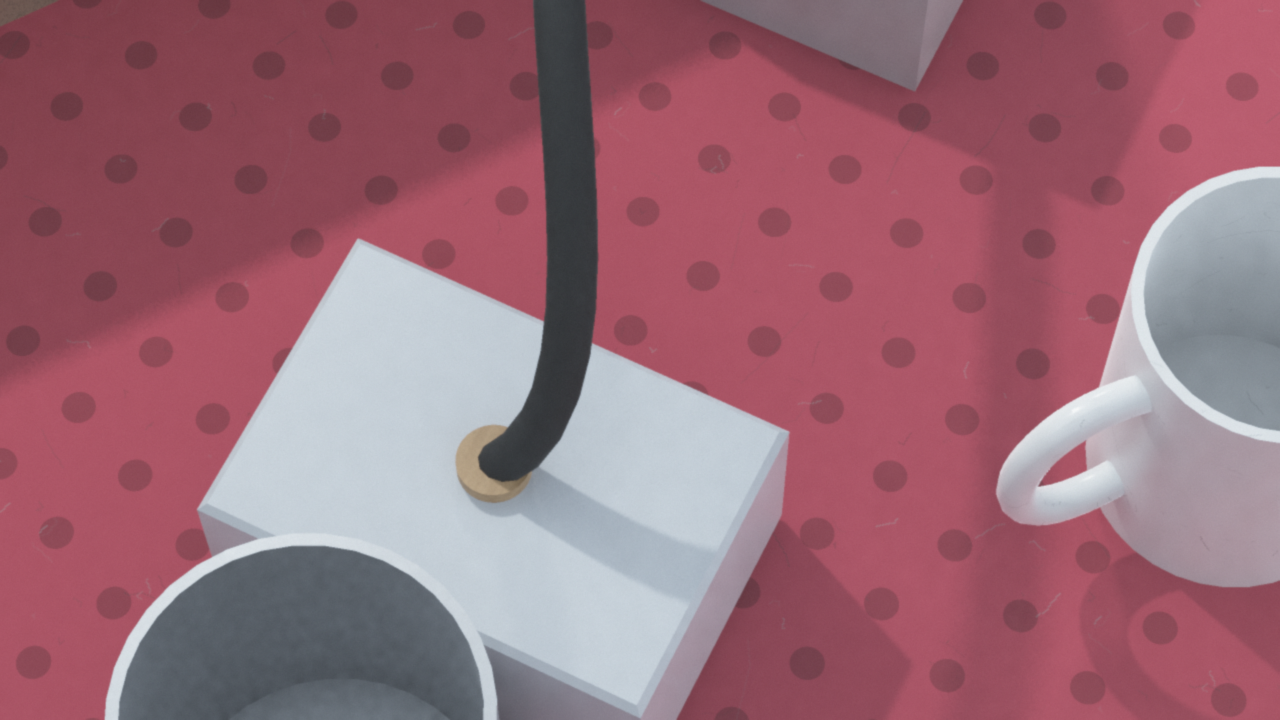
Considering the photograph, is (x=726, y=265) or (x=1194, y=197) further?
(x=726, y=265)

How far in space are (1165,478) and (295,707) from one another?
232 mm

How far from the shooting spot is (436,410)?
2.828ft

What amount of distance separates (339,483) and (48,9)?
205mm

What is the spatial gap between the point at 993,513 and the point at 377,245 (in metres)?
0.186

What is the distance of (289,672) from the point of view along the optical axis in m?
0.881

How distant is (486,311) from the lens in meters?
0.874

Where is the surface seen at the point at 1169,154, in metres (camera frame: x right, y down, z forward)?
(0.149, -0.058, 0.960)

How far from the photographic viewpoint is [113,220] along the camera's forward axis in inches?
37.46

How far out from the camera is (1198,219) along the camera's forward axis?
859 millimetres

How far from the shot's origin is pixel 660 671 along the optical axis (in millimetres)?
834

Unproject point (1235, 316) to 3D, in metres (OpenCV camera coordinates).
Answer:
(0.161, -0.012, 0.921)

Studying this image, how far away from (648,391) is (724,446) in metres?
0.024

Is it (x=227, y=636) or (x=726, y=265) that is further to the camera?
(x=726, y=265)

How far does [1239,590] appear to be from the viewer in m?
0.905

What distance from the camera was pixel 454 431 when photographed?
0.860 metres

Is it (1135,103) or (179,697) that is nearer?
(179,697)

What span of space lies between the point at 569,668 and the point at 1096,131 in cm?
24.0

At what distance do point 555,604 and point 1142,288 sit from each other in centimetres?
16.3

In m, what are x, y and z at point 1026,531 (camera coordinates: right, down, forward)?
(0.103, 0.046, 0.912)

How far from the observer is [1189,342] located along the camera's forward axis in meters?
0.931
